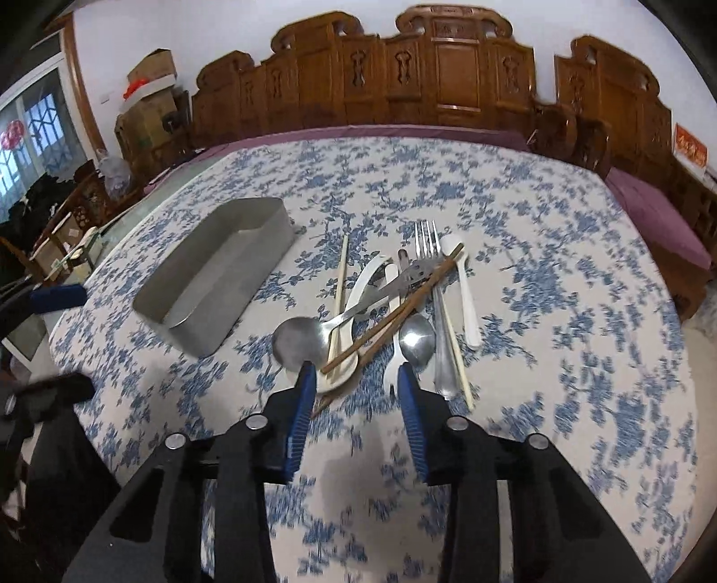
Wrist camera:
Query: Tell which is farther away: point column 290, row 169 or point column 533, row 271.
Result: Point column 290, row 169
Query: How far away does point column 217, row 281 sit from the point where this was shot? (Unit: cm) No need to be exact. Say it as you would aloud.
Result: Twenty-three centimetres
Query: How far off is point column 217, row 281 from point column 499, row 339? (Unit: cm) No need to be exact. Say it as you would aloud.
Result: Twenty-six centimetres
